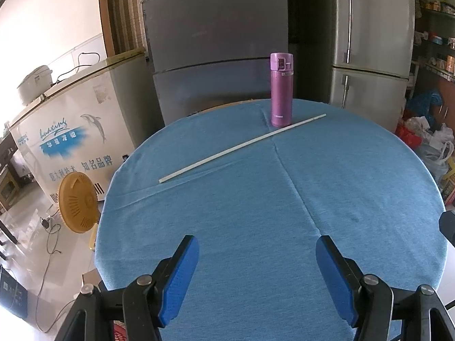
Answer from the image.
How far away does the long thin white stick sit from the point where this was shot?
51.6 centimeters
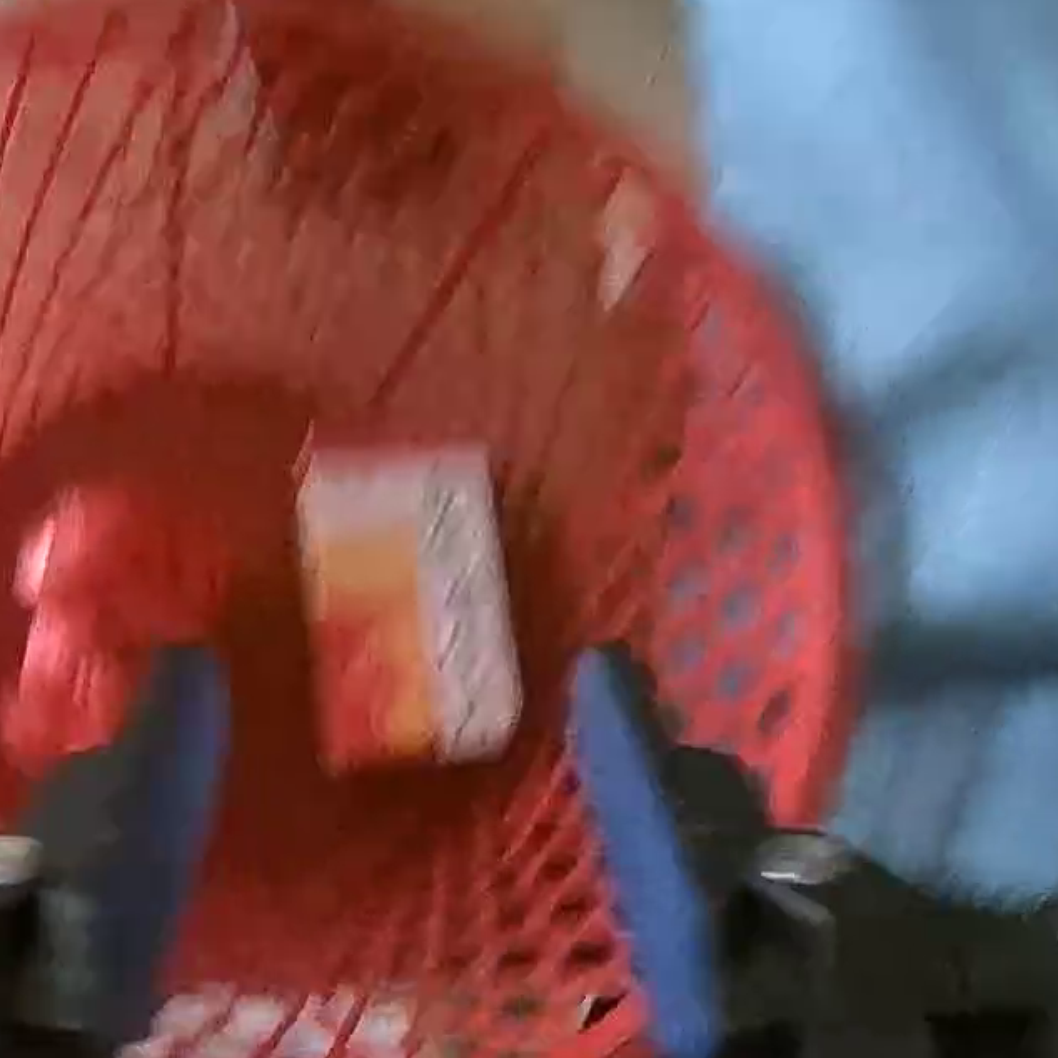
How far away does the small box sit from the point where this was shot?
25.2 centimeters
